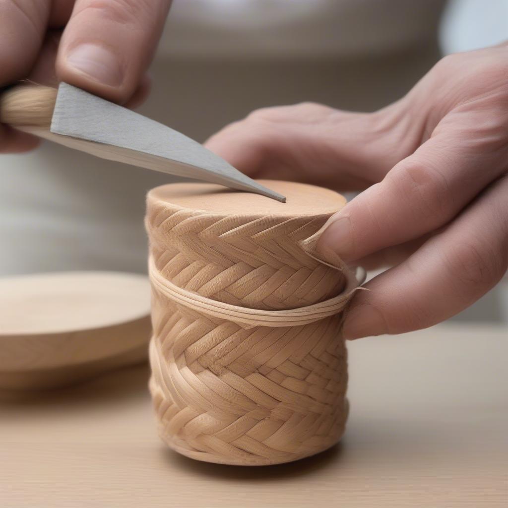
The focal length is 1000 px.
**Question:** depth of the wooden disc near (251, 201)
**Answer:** 27.0 centimetres.

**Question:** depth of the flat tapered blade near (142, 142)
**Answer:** 27.3 centimetres.

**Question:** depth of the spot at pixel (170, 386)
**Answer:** 27.3 centimetres.

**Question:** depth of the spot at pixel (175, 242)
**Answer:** 26.3 centimetres.

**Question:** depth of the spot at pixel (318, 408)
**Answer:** 27.2 centimetres.

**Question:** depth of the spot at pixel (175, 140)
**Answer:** 27.8 centimetres.

